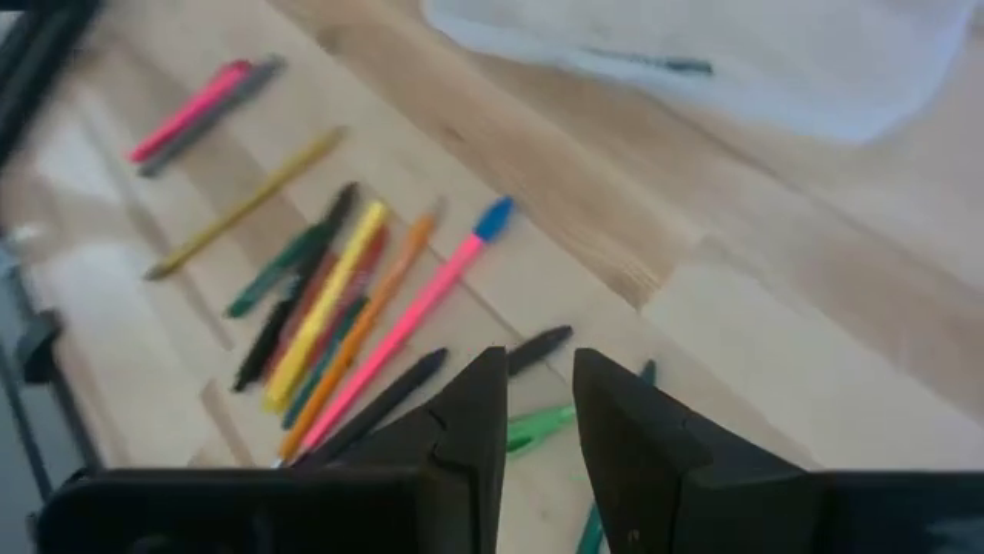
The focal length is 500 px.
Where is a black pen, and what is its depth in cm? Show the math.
Position in the image: (251, 370)
Opposite edges: (240, 390), (352, 184)
Size in the image = √((352 - 240)² + (390 - 184)²) = 234 px
Real size ≈ 14.1 cm
Depth = focal length · real size / size in the image = 500 · 14.1 / 234 = 30.1 cm
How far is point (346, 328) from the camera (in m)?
0.27
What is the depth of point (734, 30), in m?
0.22
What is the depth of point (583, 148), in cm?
23.9
